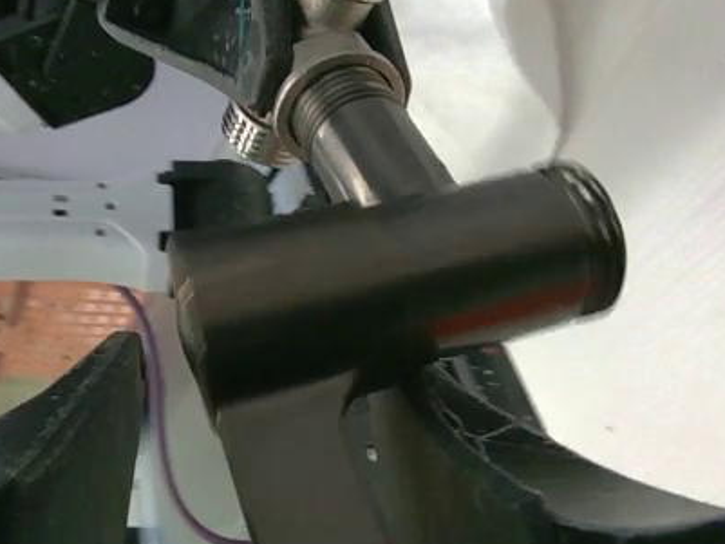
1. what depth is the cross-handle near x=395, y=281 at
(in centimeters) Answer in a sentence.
From where the picture was taken, the cross-handle near x=395, y=281 is about 10.5 centimetres away.
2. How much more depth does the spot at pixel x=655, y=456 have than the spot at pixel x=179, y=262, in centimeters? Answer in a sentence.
The depth of the spot at pixel x=655, y=456 exceeds that of the spot at pixel x=179, y=262 by 24.3 centimetres.
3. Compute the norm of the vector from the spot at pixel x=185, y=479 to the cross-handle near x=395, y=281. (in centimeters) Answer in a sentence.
Between the spot at pixel x=185, y=479 and the cross-handle near x=395, y=281, the distance is 71.1 centimetres.
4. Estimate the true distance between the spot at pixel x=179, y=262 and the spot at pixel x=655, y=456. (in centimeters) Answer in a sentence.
Going straight from the spot at pixel x=179, y=262 to the spot at pixel x=655, y=456 covers 29.5 centimetres.
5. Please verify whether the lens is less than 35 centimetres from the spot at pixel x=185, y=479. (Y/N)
N
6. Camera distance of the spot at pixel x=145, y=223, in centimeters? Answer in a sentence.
The picture puts the spot at pixel x=145, y=223 at a depth of 45.1 centimetres.
